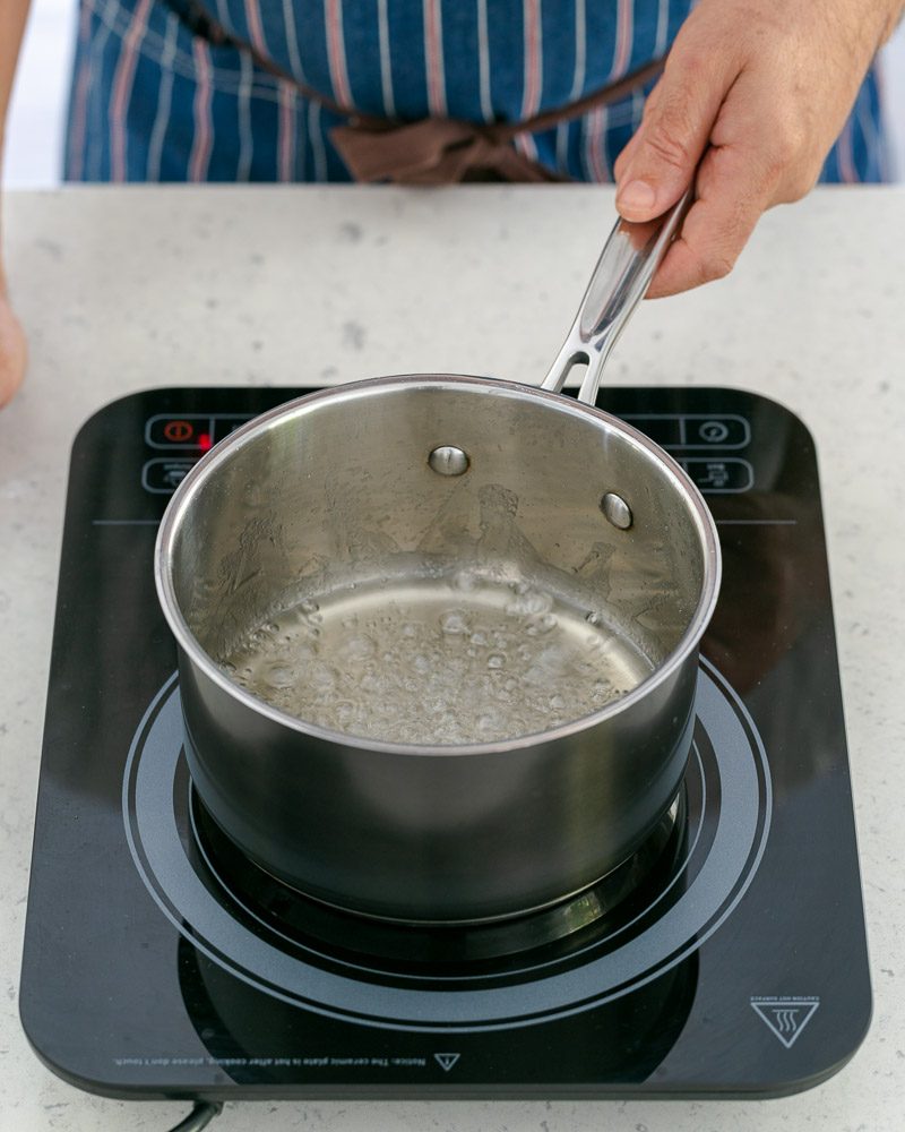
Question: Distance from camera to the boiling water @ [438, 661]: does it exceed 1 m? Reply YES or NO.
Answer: NO

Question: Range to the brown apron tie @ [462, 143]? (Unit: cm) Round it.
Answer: 102 cm, roughly.

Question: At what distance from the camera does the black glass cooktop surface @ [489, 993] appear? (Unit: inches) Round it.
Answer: 26 in.

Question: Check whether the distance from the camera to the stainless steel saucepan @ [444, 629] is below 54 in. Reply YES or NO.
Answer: YES

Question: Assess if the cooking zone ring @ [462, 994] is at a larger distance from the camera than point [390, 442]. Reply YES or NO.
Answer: NO

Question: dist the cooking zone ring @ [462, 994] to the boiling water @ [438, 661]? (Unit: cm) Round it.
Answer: Close to 15 cm.

